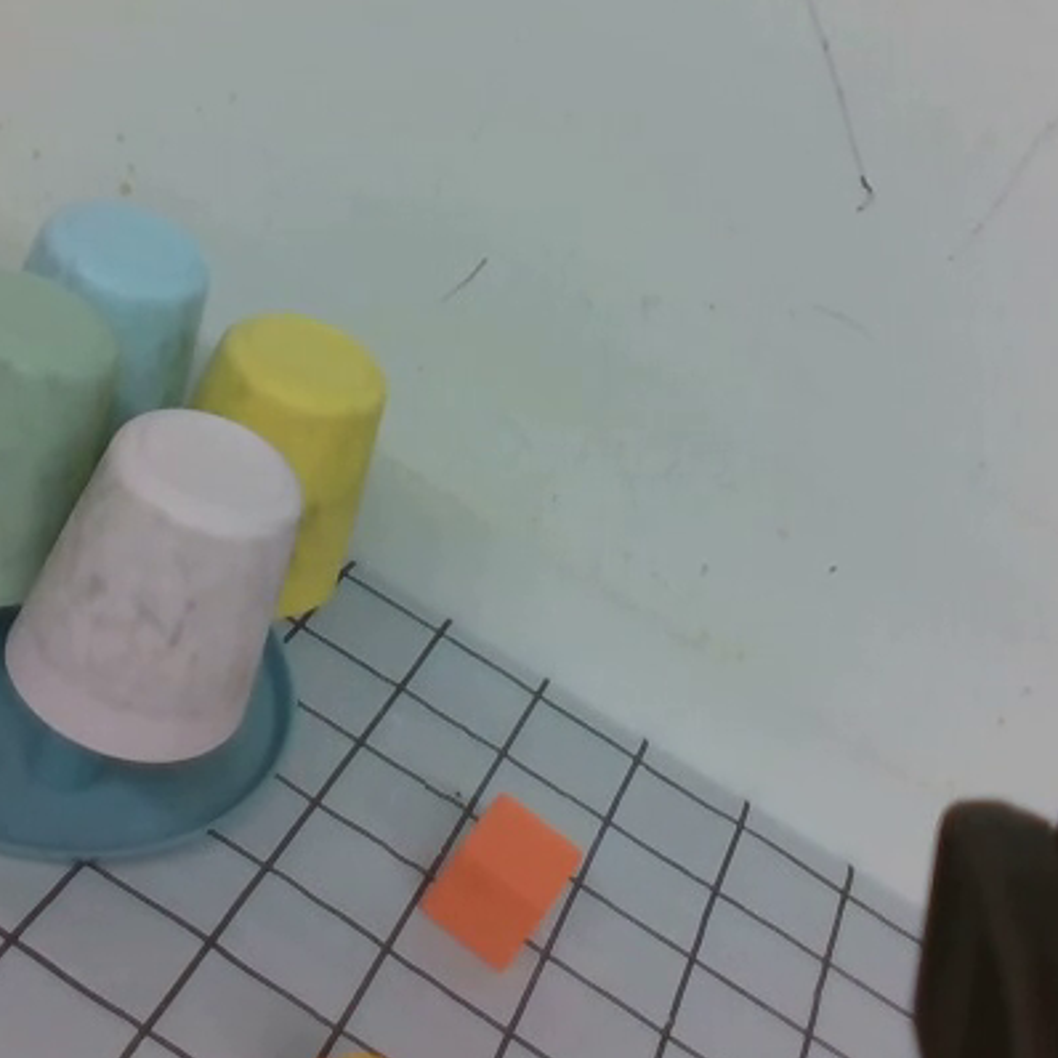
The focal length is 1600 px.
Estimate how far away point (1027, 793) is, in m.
0.541
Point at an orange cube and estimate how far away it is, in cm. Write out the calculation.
Pixel: (509, 870)
Opposite edges: (459, 939), (543, 823)
Apparent size = sqrt((543 - 459)^2 + (939 - 823)^2) = 143 px
Actual size: about 4.2 cm
Depth = focal length * actual size / apparent size = 1600 * 4.2 / 143 = 47.0 cm
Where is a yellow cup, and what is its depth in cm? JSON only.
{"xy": [285, 373], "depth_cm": 45.0}
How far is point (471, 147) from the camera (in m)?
0.507
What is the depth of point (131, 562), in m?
0.390
